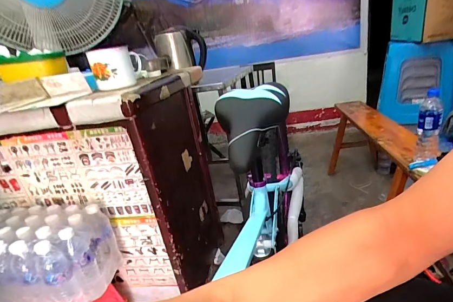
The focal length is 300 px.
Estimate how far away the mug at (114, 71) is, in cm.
78.4
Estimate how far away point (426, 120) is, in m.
0.899
